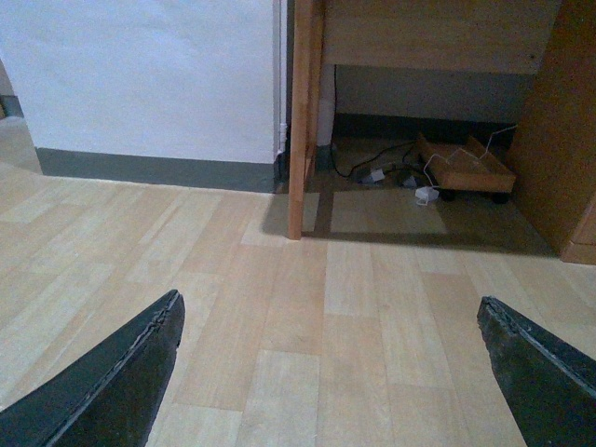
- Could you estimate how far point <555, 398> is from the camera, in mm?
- approximately 75 mm
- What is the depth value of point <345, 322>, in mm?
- approximately 812 mm
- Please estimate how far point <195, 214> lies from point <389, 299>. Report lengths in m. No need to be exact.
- approximately 0.65 m
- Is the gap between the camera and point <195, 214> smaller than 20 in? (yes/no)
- no
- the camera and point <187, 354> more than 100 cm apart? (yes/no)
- no
